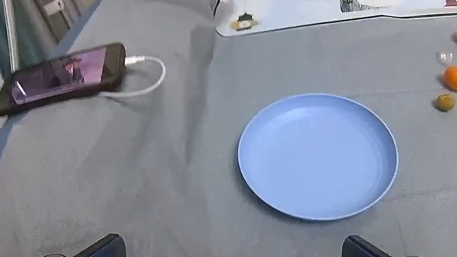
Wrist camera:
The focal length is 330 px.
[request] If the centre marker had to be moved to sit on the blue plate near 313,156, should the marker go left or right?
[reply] right
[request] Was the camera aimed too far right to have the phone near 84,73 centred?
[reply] yes
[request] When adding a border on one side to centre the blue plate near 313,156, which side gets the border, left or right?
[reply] right
